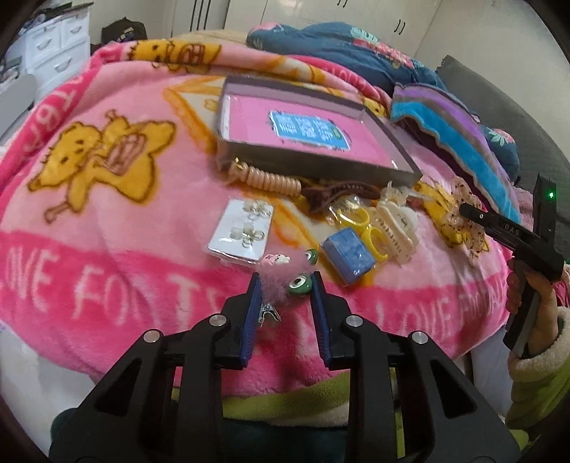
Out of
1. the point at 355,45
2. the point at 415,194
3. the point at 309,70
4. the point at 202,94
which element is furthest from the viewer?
the point at 355,45

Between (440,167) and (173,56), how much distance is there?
0.664 metres

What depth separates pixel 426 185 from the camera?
356 millimetres

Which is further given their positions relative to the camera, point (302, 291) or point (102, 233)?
point (102, 233)

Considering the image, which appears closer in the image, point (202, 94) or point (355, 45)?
point (202, 94)

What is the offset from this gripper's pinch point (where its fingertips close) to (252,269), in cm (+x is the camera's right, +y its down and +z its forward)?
(-2.4, -0.3, 3.2)

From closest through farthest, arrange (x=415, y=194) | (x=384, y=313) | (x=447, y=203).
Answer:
(x=384, y=313)
(x=415, y=194)
(x=447, y=203)

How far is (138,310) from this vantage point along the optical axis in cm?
12.1

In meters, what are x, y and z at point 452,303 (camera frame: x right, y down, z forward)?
(0.214, 0.098, 0.207)

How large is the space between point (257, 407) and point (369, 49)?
857 millimetres

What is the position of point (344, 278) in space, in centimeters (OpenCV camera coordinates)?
(5.0, 4.3, 17.5)

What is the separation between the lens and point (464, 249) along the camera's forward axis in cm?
28.0

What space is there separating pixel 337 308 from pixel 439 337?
0.680ft

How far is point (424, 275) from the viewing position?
0.722ft

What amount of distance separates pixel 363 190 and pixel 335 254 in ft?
0.352

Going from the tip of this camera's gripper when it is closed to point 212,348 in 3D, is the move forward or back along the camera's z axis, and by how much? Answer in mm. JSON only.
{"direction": "back", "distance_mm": 71}

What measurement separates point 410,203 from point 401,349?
0.940 feet

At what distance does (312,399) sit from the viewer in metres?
0.109

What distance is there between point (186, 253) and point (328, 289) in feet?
0.389

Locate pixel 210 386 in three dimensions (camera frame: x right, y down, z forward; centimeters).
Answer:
(-2.0, 4.2, 4.5)

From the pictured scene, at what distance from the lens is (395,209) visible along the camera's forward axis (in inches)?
8.71

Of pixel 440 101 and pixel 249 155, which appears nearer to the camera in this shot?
pixel 249 155

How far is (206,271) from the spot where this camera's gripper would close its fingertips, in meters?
0.062

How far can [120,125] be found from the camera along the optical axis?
22.5 cm

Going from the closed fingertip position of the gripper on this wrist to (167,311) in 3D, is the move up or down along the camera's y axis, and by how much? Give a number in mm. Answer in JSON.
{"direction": "down", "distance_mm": 20}

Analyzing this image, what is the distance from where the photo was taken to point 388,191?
25.4 cm

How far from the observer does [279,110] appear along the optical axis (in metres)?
0.347
